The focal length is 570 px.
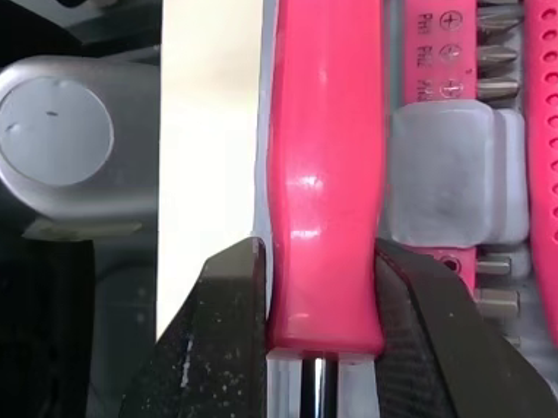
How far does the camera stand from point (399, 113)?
12.9 centimetres

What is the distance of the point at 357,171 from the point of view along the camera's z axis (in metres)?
0.088

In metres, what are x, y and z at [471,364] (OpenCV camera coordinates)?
(0.021, 0.017, 0.064)

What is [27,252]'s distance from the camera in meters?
0.285

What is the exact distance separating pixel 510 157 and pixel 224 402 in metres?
0.089

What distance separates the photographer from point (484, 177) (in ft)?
0.397

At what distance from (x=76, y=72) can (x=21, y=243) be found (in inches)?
3.54

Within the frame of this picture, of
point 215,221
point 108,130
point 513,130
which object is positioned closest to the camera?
point 513,130

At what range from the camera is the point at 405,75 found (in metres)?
0.131

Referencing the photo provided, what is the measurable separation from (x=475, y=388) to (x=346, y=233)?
0.103 ft

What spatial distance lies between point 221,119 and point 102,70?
0.493 ft

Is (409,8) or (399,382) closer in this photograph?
(399,382)

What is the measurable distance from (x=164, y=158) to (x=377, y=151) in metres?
0.097

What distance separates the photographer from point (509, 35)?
129 mm

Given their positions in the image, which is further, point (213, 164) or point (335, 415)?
point (213, 164)

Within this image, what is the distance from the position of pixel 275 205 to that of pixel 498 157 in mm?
57

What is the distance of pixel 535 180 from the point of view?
0.385 ft

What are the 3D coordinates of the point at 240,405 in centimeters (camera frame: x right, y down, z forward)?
(-0.4, 2.0, 5.9)

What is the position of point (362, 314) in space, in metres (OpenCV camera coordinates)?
(0.012, 0.016, 0.084)

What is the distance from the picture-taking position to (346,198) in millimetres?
87

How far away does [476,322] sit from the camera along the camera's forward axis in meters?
0.070

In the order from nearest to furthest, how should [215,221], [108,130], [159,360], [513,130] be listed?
1. [159,360]
2. [513,130]
3. [215,221]
4. [108,130]

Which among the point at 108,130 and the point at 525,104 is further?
the point at 108,130
